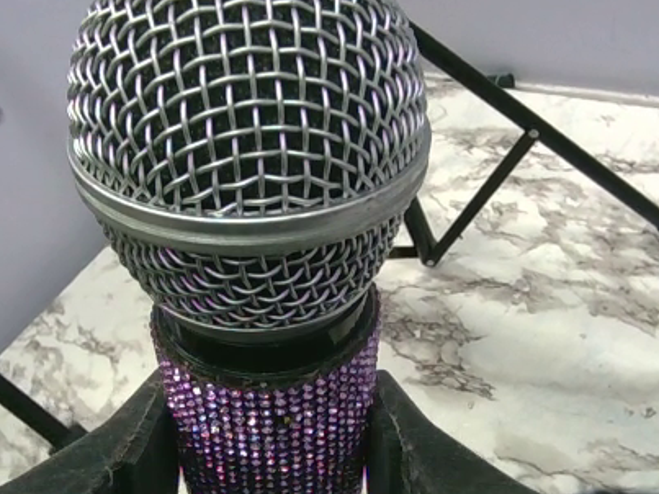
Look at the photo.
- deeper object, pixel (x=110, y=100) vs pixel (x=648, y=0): Pixel (x=648, y=0).
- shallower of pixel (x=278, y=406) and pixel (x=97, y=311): Pixel (x=278, y=406).
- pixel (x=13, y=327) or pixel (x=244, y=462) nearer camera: Pixel (x=244, y=462).
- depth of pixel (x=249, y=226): 0.077 metres.
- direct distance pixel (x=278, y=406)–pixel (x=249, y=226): 0.035 metres.
